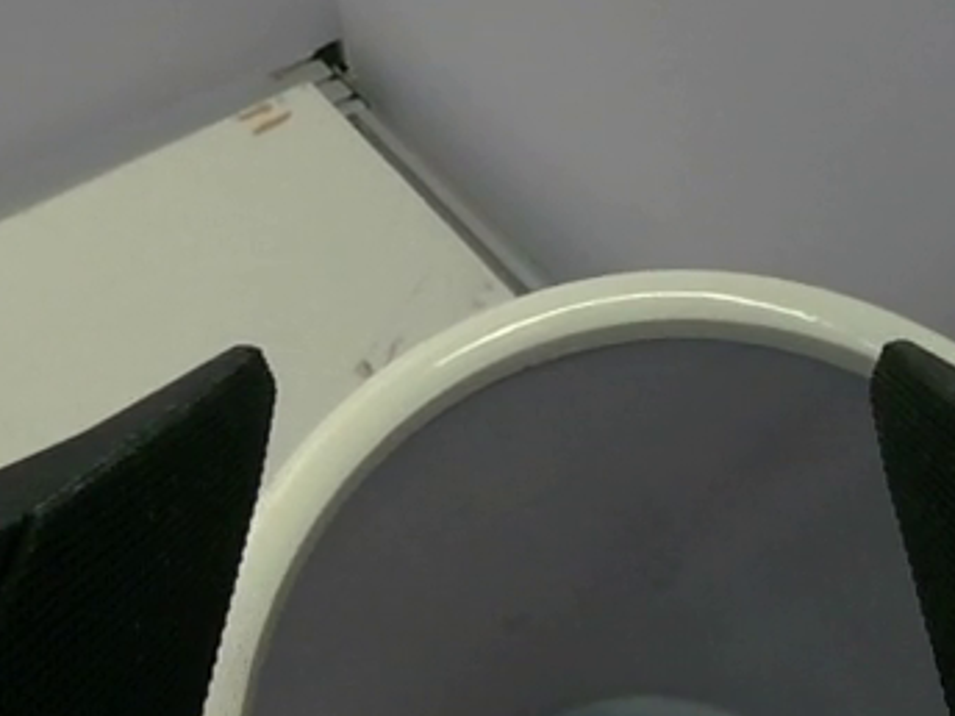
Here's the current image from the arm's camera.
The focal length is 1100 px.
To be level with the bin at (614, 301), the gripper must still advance 11 centimetres.
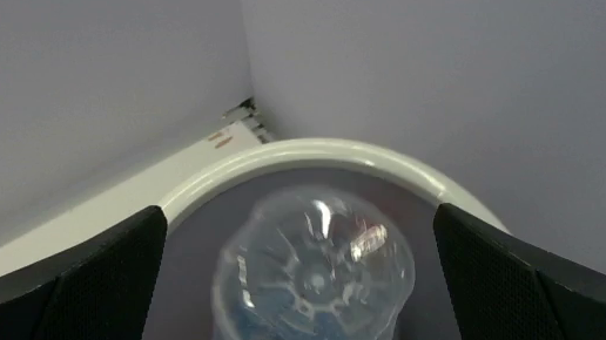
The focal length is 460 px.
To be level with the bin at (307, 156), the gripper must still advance 12 centimetres.
